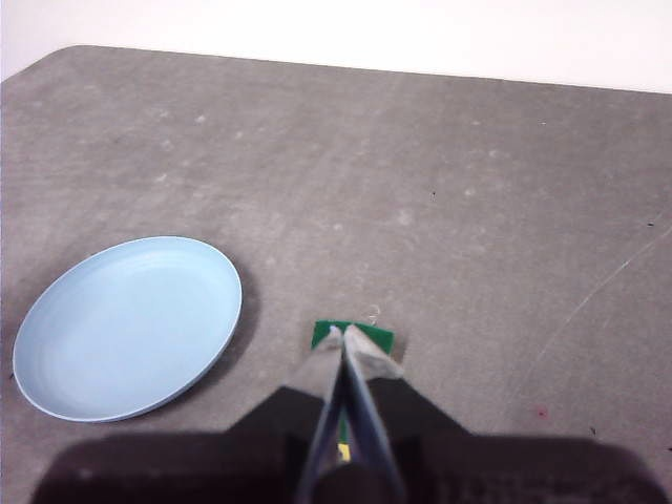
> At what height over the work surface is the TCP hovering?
25.2 cm
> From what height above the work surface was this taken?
36.6 cm
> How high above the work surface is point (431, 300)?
0.0 cm
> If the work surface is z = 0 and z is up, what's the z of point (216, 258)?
2.3 cm
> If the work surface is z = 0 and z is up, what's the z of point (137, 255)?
1.8 cm
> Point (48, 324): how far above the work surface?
1.7 cm
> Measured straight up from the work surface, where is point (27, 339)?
2.2 cm
